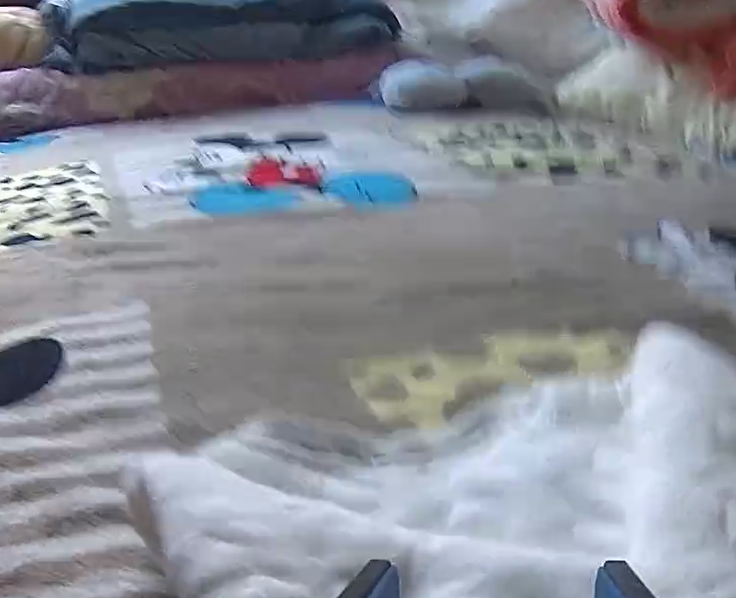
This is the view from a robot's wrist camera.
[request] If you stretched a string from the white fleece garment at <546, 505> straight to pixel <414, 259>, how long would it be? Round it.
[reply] 0.25 meters
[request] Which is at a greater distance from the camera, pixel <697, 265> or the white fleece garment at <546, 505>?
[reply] pixel <697, 265>
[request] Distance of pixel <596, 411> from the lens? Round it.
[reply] 0.26 meters
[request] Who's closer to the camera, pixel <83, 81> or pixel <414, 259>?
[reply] pixel <414, 259>
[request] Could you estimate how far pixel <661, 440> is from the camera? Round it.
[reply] 0.21 meters
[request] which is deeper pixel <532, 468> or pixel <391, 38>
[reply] pixel <391, 38>
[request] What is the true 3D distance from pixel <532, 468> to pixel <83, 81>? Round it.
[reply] 1.05 meters
